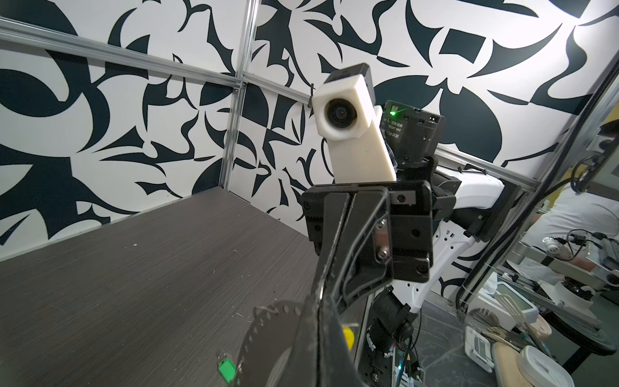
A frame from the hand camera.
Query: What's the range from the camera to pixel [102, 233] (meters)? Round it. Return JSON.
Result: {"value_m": 0.56}
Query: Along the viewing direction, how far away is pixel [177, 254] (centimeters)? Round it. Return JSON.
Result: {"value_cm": 58}
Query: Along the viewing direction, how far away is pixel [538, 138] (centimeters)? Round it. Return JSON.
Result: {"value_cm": 58}
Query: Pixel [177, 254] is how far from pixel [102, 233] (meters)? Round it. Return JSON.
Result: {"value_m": 0.19}
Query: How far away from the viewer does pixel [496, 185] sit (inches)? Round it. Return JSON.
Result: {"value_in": 15}
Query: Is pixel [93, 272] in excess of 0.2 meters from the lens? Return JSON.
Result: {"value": true}
